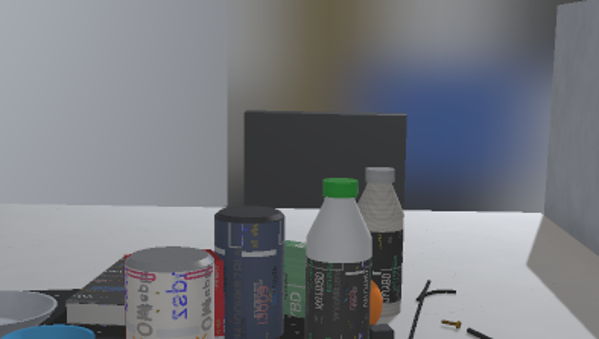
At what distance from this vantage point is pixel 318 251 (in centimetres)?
74.6

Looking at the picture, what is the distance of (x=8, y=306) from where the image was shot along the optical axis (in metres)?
0.906

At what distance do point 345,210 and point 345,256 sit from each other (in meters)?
0.039

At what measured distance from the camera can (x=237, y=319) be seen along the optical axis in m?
0.816

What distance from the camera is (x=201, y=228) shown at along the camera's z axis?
4.462 feet

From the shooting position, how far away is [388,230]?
91.0 centimetres

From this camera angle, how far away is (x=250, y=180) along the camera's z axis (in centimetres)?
260.2

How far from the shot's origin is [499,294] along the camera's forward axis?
101.5cm

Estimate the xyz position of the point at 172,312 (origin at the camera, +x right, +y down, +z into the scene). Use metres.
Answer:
(-0.092, 0.103, 0.643)

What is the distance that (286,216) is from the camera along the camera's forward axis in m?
1.465

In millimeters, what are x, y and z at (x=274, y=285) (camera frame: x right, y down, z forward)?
(-23, 107, 821)

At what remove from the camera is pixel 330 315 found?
29.45 inches

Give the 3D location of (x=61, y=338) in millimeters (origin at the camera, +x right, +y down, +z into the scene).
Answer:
(-213, 152, 802)

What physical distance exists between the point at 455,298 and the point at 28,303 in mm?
459
